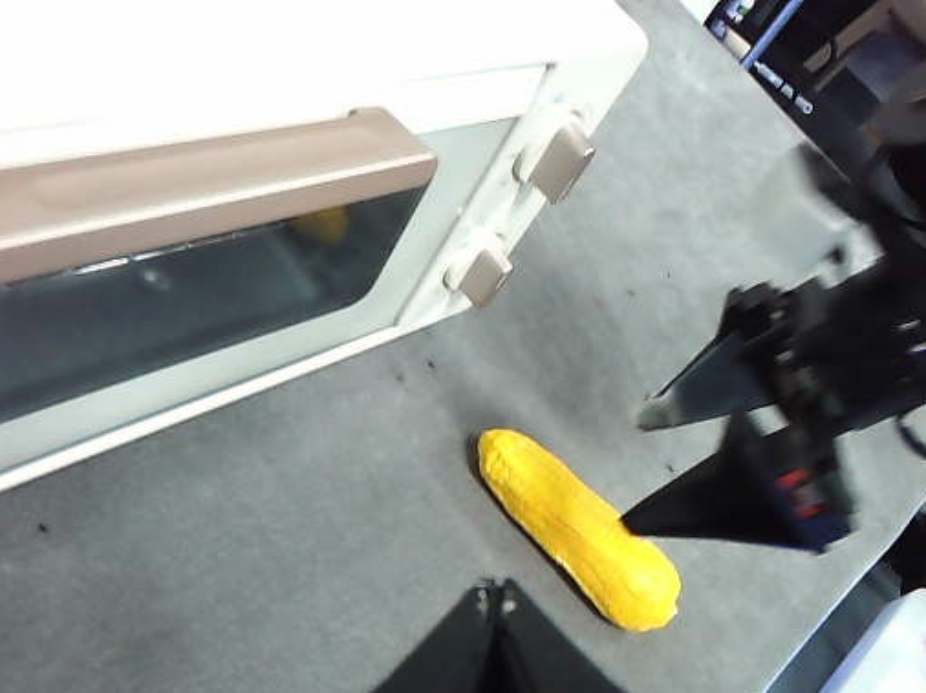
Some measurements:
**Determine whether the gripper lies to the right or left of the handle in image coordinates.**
Right

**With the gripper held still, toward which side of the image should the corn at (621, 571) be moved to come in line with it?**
Left

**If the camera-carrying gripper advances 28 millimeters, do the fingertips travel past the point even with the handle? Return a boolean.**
False

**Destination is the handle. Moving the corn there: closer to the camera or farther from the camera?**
Closer

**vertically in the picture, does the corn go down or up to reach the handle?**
Up

